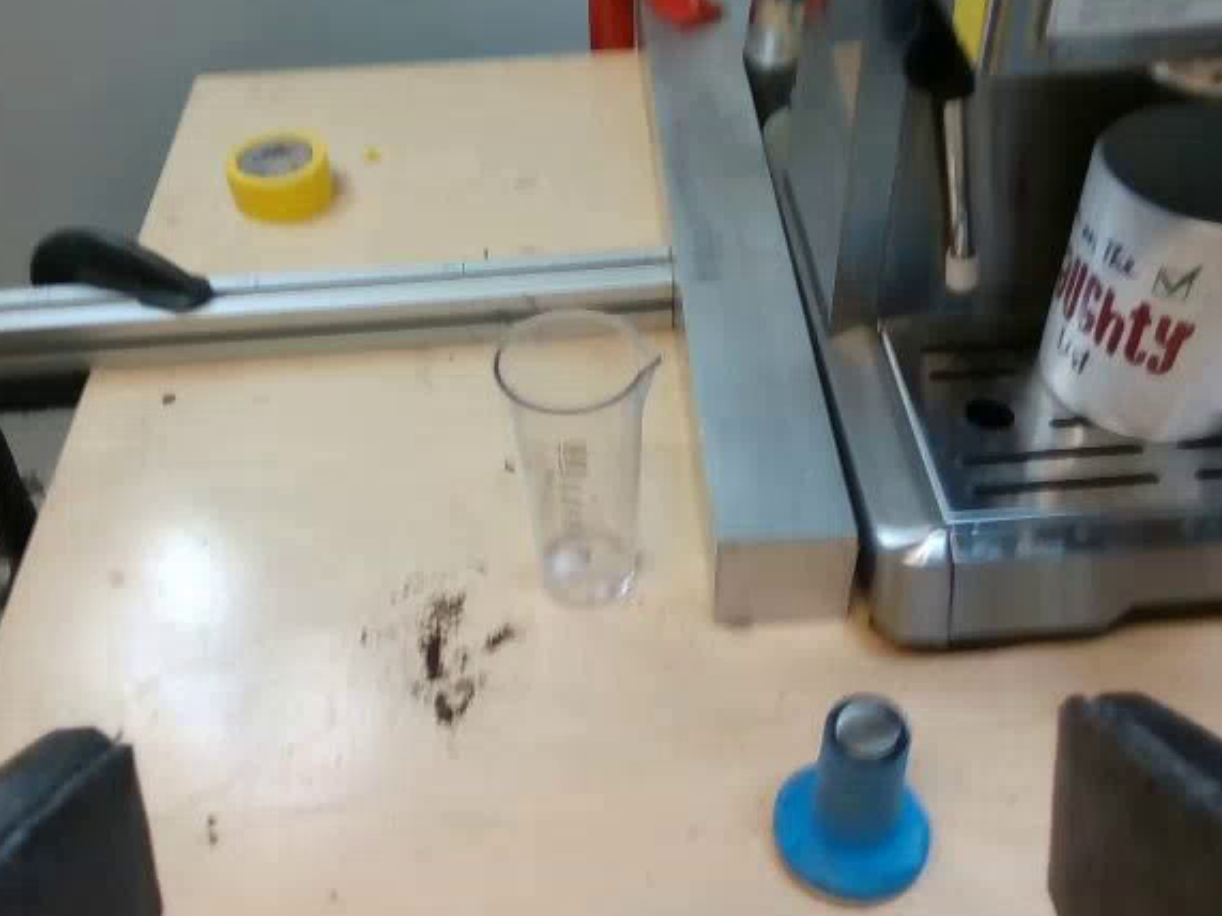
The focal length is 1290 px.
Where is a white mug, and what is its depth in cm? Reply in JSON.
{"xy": [1152, 272], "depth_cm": 43.0}
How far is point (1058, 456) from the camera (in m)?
0.48
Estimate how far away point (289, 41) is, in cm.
101.7
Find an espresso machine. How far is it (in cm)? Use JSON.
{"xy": [895, 433], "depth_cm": 49.3}
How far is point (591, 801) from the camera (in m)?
0.45
